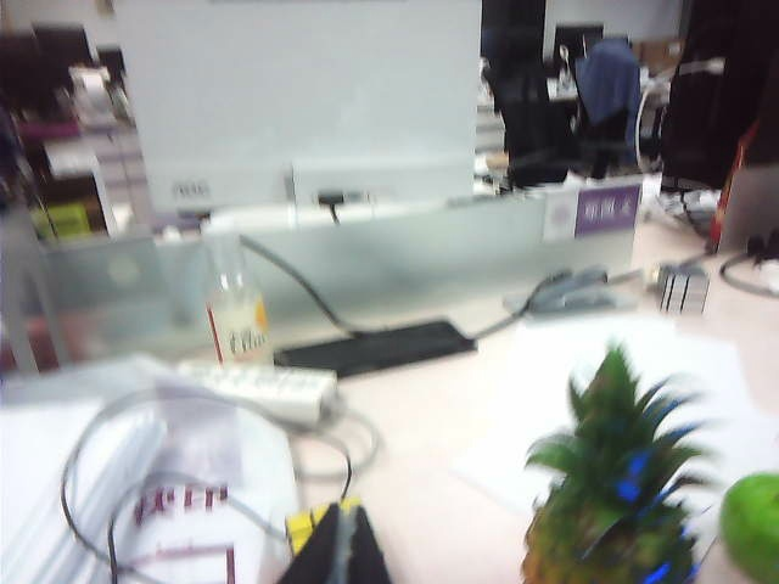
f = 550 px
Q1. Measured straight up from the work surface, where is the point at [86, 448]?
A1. 8.5 cm

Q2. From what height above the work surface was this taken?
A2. 37.5 cm

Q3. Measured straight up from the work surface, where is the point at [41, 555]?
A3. 8.2 cm

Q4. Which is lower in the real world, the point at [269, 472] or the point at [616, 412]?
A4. the point at [269, 472]

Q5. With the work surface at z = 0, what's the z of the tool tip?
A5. 30.2 cm

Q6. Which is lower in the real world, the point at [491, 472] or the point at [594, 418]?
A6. the point at [491, 472]

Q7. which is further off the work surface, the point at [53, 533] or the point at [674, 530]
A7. the point at [674, 530]

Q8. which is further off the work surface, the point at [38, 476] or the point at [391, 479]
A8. the point at [38, 476]

